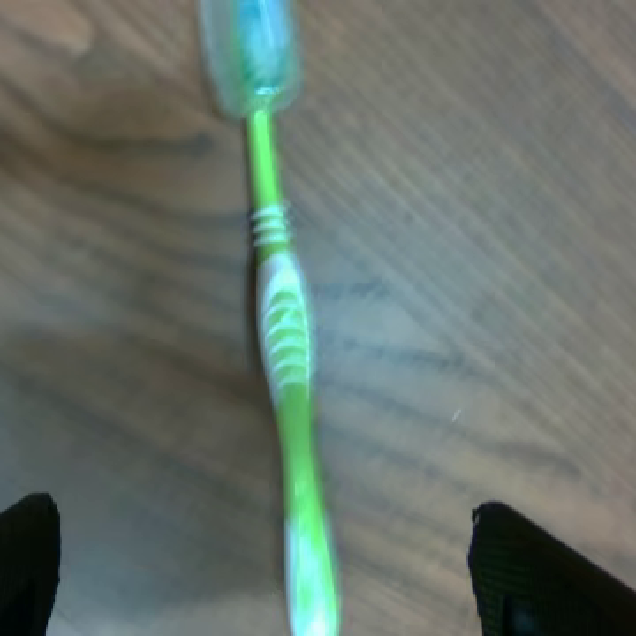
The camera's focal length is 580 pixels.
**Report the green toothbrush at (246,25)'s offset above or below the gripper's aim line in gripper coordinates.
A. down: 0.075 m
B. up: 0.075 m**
B. up: 0.075 m

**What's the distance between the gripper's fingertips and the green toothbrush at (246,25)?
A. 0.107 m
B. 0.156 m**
A. 0.107 m

